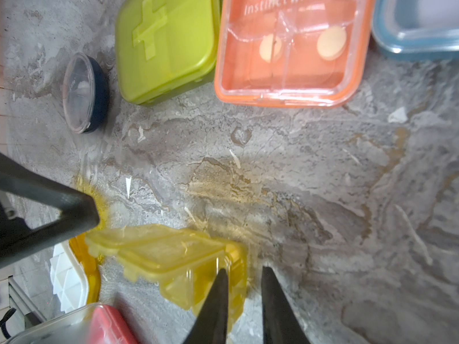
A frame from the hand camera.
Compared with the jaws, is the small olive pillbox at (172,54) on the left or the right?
left
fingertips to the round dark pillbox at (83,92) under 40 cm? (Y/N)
Y
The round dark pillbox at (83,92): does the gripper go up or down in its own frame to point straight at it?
up
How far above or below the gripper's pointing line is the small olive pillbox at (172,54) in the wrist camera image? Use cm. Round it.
9 cm up
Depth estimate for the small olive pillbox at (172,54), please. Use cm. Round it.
12 cm
